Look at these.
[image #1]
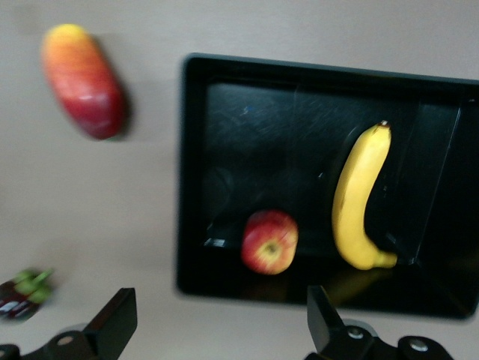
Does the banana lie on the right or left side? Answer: Right
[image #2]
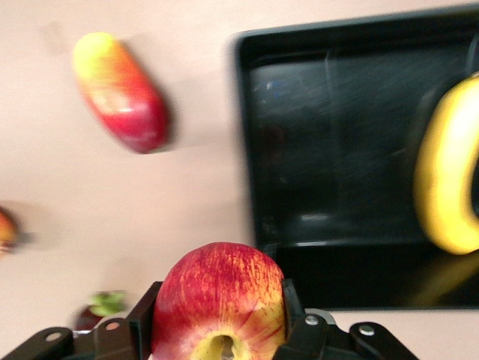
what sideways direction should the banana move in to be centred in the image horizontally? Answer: Left
